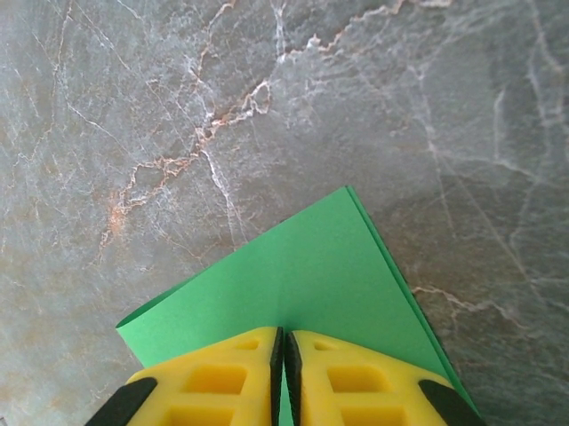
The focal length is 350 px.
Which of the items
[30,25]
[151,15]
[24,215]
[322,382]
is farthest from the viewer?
[24,215]

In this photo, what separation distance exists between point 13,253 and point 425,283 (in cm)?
26.5

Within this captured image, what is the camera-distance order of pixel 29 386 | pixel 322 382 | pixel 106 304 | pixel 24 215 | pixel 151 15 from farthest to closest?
pixel 29 386
pixel 24 215
pixel 106 304
pixel 151 15
pixel 322 382

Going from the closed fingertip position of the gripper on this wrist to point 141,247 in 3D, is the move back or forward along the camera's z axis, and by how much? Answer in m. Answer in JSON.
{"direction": "forward", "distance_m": 0.031}

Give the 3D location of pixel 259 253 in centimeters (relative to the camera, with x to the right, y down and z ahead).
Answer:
(-0.7, 1.0, 8.4)

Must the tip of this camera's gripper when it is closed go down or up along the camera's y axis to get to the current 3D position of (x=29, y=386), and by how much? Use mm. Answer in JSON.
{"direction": "down", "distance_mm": 135}

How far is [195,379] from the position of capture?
6.5cm

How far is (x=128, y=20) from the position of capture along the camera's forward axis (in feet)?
0.305

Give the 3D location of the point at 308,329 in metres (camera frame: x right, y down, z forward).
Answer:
(0.005, 0.028, 0.082)

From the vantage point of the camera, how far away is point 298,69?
68 mm

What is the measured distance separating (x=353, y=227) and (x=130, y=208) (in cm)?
8.6

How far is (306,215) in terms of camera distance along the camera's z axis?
0.245ft

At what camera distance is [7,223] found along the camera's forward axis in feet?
0.708

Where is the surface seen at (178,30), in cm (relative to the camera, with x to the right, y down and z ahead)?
(-2.7, -4.3, 8.3)

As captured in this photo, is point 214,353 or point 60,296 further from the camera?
point 60,296

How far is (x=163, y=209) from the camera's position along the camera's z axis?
0.359ft

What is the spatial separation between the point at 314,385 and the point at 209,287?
0.142 ft

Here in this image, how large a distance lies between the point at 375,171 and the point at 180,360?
5.4 cm

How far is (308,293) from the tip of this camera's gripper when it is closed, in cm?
2.2

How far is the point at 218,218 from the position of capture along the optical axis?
95 millimetres

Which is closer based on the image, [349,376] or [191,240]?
[349,376]

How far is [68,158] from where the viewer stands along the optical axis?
0.454ft

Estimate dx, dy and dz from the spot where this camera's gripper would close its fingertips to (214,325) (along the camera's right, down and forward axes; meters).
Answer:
(-0.021, -0.003, 0.003)

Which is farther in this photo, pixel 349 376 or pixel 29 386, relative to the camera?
pixel 29 386

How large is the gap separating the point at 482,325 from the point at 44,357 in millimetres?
315

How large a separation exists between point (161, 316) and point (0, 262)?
23.0 centimetres

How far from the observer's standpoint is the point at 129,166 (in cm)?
11.4
